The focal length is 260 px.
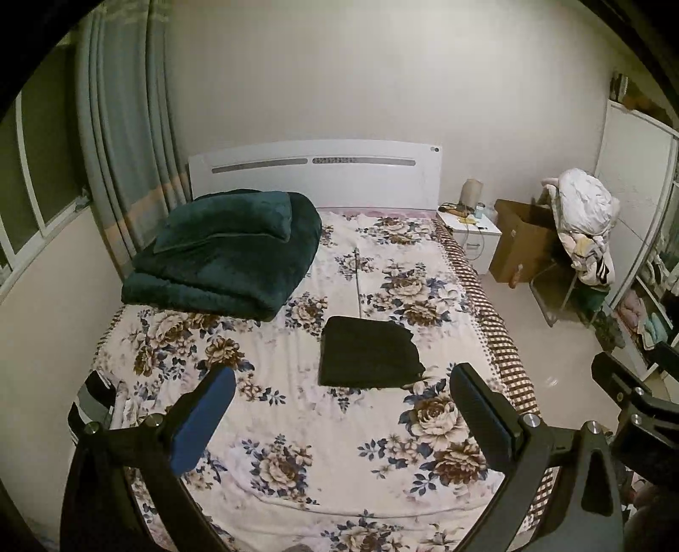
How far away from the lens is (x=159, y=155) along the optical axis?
1117 millimetres

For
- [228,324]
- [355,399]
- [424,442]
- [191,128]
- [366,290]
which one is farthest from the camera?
[191,128]

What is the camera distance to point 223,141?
1.386 metres

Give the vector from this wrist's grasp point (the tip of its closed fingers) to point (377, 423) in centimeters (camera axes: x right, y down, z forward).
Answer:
(9.2, 33.1, 49.2)

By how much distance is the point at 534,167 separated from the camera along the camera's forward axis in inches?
60.33

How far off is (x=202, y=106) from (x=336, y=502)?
203.0 cm

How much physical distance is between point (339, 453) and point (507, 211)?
76.24 inches

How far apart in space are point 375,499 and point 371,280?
0.817 metres

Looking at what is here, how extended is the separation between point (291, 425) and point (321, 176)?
1.431m

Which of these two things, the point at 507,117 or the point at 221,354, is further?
the point at 507,117

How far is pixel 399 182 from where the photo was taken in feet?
5.238

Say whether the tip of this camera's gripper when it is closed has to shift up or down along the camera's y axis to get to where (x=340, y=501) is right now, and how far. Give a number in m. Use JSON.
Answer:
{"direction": "down", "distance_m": 0.474}

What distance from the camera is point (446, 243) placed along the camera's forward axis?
133.2 cm

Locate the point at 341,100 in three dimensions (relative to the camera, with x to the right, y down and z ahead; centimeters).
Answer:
(-0.5, -114.2, 130.2)

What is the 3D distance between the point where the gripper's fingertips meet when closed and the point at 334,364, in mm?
663

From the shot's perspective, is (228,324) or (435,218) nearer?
(228,324)

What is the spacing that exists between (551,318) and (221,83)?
2820 mm

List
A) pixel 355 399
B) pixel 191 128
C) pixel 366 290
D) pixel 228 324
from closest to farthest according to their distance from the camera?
pixel 355 399
pixel 228 324
pixel 366 290
pixel 191 128

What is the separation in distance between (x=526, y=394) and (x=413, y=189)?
141.4 cm

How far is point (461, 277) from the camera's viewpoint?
43.46 inches

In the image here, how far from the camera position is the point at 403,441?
580 millimetres

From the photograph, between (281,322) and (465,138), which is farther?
(465,138)

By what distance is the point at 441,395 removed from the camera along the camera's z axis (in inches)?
26.74

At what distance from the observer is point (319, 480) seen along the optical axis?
19.66 inches

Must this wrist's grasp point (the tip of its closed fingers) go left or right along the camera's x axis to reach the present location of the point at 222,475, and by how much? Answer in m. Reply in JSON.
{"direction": "left", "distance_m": 0.305}

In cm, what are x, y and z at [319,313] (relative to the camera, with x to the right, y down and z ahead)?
(-8.2, 9.7, 93.0)

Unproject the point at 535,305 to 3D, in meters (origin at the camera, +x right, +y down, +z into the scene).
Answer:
(1.520, 0.146, 1.635)
